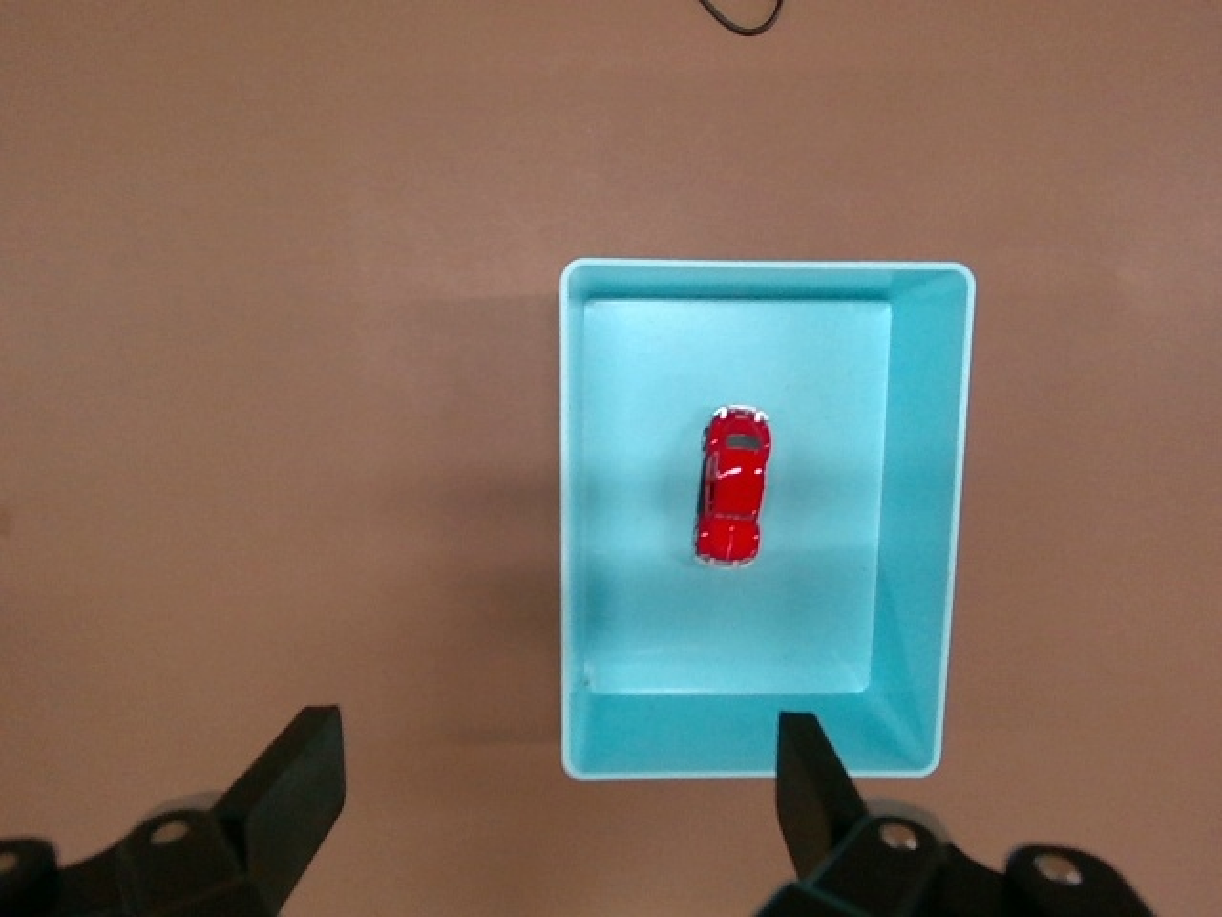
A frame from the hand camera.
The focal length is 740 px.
Quick check: width of the car seen at (736, 434), in mm? No need to be exact. Digits only.
44
How far back from the lens is the car seen at (736, 434), in mm? No need to be exact. Digits only.
521
Length of the car seen at (736, 434) (longest side), in mm? No need to be exact. Digits only.
113
